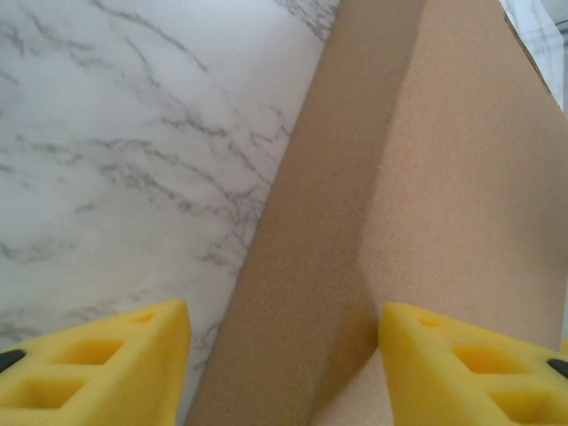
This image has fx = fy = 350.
- Along the viewing direction, how far away is the surface at <503, 21>?
- roughly 149 mm
- Could you estimate how far the surface at <340, 108> is from the camera?
- roughly 122 mm
- Of the surface at <556, 179> and the surface at <370, 30>, which one is farther from the camera?
- the surface at <556, 179>
- In three-dimensional space, how far apart are the surface at <90, 185> and the surface at <556, 179>?
- roughly 217 mm
